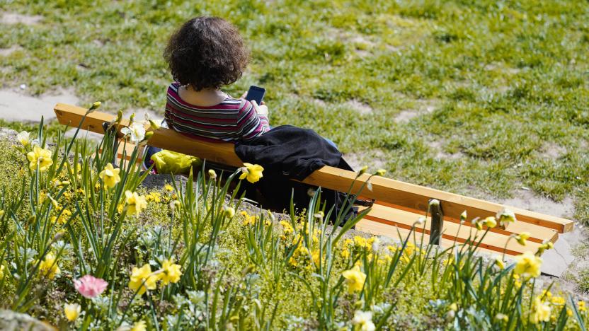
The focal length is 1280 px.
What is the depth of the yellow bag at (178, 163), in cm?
720.3
